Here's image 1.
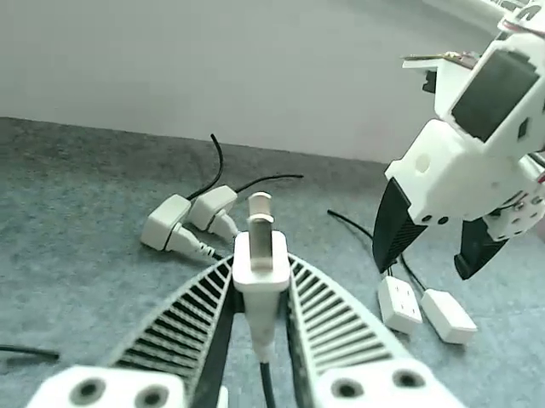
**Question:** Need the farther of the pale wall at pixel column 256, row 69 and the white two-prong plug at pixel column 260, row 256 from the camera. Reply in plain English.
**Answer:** the pale wall

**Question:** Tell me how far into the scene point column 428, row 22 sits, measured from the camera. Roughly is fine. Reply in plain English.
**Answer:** 507 mm, roughly.

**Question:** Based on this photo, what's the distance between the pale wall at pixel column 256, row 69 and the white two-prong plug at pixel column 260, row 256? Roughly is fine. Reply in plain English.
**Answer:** Around 396 mm.

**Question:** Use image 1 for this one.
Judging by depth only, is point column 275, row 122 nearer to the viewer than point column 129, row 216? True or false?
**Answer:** False

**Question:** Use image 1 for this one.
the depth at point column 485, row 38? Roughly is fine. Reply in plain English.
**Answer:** Approximately 557 mm.

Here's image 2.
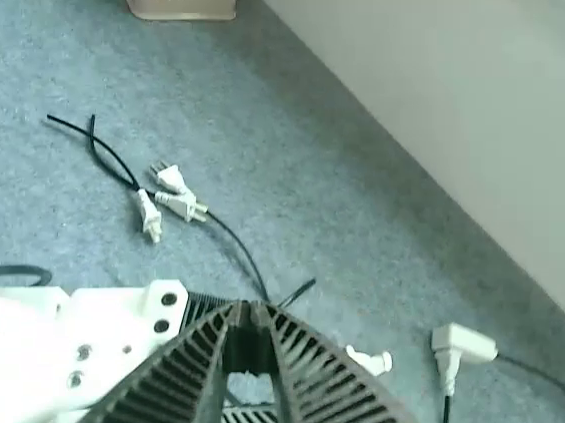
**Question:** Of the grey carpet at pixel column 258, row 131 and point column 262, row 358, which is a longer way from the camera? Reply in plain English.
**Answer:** The more distant is the grey carpet at pixel column 258, row 131.

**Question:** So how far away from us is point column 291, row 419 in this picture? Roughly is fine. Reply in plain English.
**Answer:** I'd say 79 mm.

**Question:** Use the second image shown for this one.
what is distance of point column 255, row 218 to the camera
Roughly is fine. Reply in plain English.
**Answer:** Around 444 mm.

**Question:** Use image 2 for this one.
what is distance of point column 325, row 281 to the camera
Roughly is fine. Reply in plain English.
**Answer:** I'd estimate 423 mm.

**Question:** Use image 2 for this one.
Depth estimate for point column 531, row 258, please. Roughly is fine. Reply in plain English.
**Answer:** Roughly 496 mm.

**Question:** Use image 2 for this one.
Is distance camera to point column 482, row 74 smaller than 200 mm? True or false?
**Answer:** False

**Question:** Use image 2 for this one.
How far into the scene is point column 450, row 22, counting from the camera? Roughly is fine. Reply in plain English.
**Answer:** It's about 484 mm away.

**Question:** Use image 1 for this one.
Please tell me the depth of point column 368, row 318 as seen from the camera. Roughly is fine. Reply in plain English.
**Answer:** It's about 94 mm away.

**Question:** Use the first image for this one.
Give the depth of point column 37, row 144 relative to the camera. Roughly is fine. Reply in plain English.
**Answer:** I'd estimate 384 mm.

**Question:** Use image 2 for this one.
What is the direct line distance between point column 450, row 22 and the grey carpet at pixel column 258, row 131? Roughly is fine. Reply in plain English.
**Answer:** About 236 mm, straight-line.

